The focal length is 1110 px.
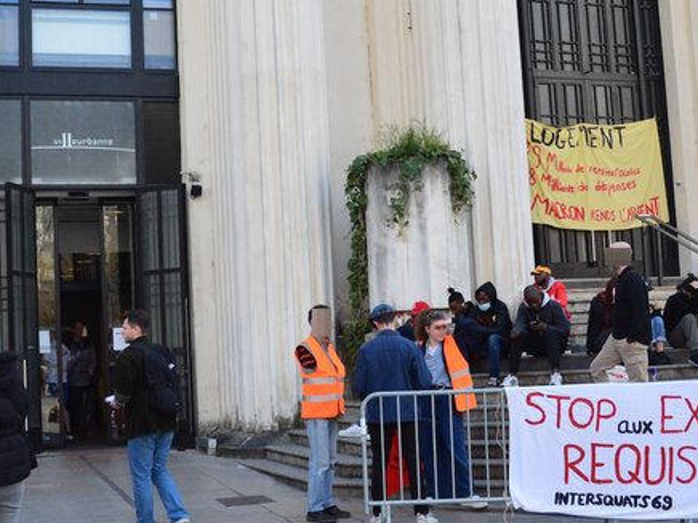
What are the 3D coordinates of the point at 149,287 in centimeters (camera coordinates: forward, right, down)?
(1568, -283, 36)

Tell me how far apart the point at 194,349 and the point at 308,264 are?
2130mm

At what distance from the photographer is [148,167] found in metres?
15.9

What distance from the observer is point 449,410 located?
29.9 ft

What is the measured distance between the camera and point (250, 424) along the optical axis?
1449 cm

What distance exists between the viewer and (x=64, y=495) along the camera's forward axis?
11.3 m

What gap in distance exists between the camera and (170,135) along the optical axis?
16045 millimetres

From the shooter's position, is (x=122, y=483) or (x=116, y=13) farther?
(x=116, y=13)

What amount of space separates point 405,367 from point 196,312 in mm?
6837

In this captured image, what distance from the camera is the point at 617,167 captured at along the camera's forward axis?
18.4 meters

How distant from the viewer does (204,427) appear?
15220 mm

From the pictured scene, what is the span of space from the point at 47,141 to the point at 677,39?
34.8ft

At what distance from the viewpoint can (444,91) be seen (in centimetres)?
1550

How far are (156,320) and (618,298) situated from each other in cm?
751

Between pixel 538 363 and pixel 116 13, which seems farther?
pixel 116 13

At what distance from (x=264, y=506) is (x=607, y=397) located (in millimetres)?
3614

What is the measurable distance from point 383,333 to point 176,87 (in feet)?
25.9

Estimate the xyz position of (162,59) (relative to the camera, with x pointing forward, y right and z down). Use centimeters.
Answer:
(1611, -273, -294)

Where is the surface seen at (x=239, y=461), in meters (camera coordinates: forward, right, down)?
(13.97, -1.39, 2.51)

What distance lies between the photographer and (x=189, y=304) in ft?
50.8
